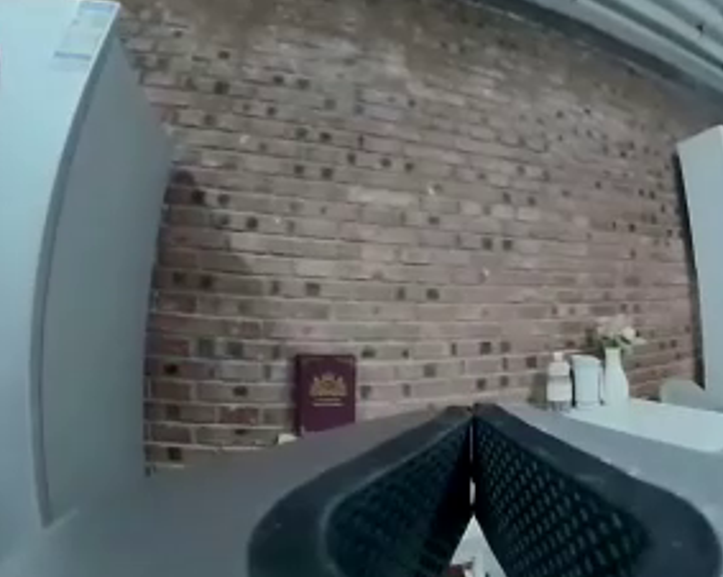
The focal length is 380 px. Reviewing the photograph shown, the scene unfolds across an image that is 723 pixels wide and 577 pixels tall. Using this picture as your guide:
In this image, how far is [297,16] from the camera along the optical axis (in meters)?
1.18

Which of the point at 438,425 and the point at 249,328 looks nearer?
the point at 438,425

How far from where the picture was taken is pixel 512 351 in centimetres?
124.1

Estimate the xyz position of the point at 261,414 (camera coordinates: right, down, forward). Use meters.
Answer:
(-0.281, 0.351, 1.114)

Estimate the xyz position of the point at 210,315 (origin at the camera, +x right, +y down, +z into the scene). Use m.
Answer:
(-0.417, 0.080, 1.108)

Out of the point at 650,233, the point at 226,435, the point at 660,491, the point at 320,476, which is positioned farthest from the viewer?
the point at 650,233

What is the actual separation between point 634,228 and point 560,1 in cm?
116.3

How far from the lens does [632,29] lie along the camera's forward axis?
1322mm

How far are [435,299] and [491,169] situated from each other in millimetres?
513

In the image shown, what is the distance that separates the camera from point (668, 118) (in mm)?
1471

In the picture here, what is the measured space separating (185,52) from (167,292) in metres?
0.75

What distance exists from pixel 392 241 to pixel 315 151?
1.203ft

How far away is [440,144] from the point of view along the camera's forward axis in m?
1.24

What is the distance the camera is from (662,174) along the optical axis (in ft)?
4.68

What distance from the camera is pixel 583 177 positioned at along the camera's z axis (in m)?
1.34

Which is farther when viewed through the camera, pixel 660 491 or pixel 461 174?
pixel 461 174

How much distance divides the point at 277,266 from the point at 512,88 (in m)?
1.11

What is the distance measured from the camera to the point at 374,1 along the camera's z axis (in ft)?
4.03

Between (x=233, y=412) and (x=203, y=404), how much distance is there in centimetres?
8.5

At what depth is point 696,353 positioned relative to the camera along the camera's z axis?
1391 millimetres

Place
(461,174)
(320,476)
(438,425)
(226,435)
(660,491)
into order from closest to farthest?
(660,491)
(320,476)
(438,425)
(226,435)
(461,174)

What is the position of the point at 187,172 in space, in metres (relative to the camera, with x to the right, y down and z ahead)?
(-0.521, -0.320, 1.113)

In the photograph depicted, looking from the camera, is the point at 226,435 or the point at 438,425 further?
the point at 226,435
